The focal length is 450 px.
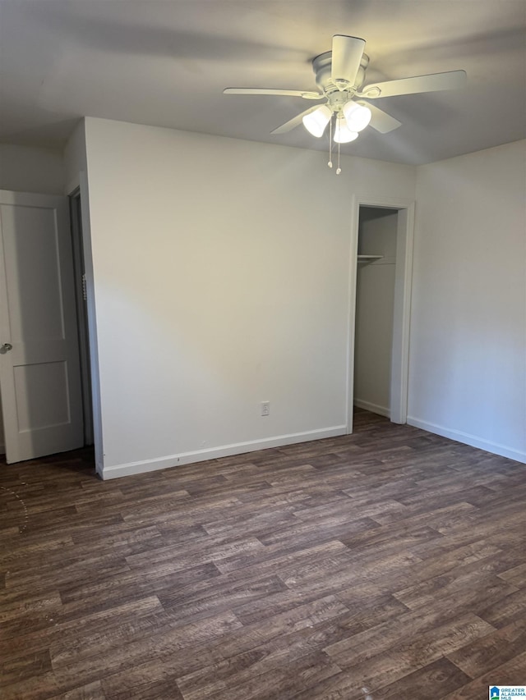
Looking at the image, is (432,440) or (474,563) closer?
(474,563)

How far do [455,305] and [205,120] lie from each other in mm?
2719

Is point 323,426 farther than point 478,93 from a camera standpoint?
Yes

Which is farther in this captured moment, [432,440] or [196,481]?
[432,440]

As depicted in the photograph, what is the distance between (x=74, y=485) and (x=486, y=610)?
2.74 metres

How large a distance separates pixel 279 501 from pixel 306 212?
8.01 ft

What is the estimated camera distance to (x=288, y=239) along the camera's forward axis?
3953 millimetres

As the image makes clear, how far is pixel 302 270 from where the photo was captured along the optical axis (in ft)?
13.3

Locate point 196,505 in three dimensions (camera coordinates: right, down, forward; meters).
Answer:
(-0.45, 1.05, 3.06)

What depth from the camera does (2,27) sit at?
1977mm

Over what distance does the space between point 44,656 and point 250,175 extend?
335 centimetres

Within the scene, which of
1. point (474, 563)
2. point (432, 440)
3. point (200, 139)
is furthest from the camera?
point (432, 440)

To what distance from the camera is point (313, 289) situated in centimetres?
414

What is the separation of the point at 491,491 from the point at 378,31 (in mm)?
2947

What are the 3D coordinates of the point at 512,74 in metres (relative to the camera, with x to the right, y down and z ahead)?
(1.34, -1.48, 2.43)

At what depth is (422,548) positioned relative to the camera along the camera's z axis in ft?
8.41

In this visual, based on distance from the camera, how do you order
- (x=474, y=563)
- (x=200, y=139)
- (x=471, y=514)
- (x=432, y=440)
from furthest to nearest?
1. (x=432, y=440)
2. (x=200, y=139)
3. (x=471, y=514)
4. (x=474, y=563)

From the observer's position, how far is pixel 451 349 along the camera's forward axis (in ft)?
14.1

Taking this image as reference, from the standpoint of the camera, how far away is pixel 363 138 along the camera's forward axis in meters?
3.54

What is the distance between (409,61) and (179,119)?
158 cm

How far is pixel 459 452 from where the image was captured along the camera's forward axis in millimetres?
4020

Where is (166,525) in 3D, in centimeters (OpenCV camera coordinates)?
(-60, 109, 280)

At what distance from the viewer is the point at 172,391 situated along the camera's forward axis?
3.61 meters
